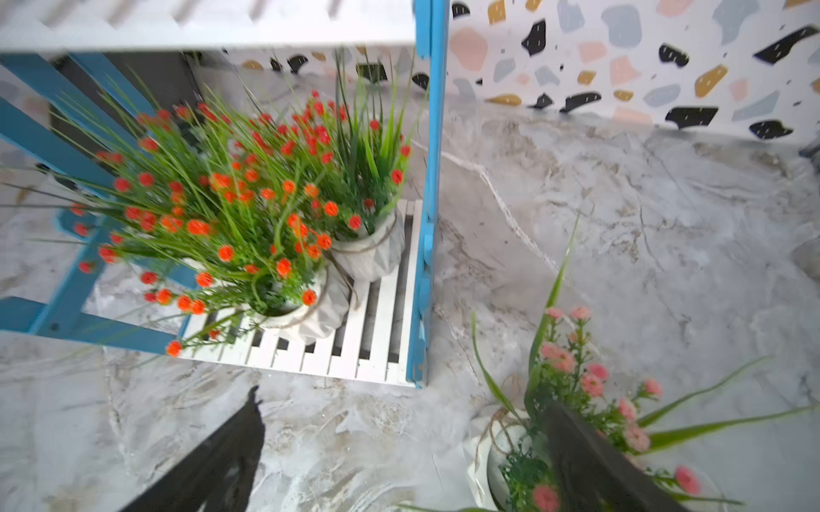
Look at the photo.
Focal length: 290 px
[request] For alignment with the orange-red plants at x=249, y=209, what lateral step should the arm take (inches)?
[reply] That's 4.5 inches to the left.
[request] The orange-red plants at x=249, y=209: how far in front of the fingers, along the direction the hand points (inches)?
[reply] 5.3 inches or so.
[request] How much do I need to move up or down, in my own frame, to center the gripper on the orange-red plants at x=249, y=209 (inches)?
[reply] Moving 0.9 inches up aligns it.
